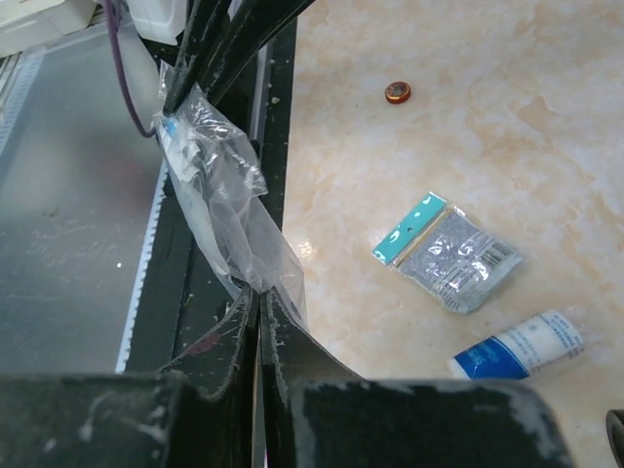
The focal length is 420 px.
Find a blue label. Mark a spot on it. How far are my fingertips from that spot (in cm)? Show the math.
Where the fingertips would meet: pixel (260, 295), depth: about 14.9 cm
Blue label: pixel (430, 207), depth: about 37.9 cm
Ahead = object depth - fingertip depth = 37.9 - 14.9 = 23.0 cm
Right of the fingertips: about 14.7 cm
Down from the fingertips: about -4.7 cm
Distance = sqrt(ahead^2 + right^2 + down^2) = sqrt(23.0^2 + 14.7^2 + (-4.7)^2) = 27.7 cm
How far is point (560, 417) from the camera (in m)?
0.28
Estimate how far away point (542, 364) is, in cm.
27.9
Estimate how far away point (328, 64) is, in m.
0.51
